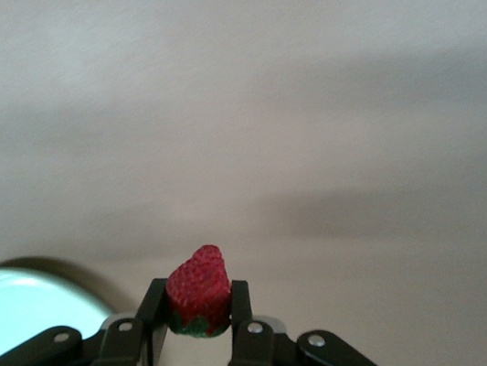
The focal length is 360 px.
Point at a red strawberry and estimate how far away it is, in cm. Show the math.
Position in the image: (198, 285)
Edge pixels: (198, 249), (198, 336)
Size in the image = 336 - 249 = 87 px
True size: about 3.6 cm
Depth = focal length * true size / size in the image = 360 * 3.6 / 87 = 14.9 cm
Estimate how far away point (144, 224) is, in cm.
26.7
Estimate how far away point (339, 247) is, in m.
0.257
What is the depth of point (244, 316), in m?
0.129
